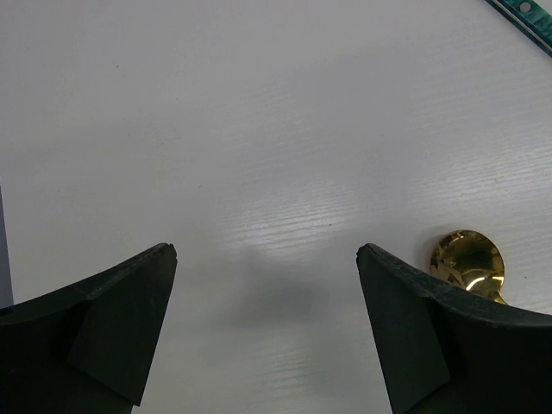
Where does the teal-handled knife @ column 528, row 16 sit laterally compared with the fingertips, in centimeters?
Right: 16 centimeters
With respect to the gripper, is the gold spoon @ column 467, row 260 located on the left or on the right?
Right
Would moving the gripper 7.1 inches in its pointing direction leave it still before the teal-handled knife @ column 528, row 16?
No
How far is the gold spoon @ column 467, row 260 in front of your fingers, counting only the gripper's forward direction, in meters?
Approx. 0.01 meters
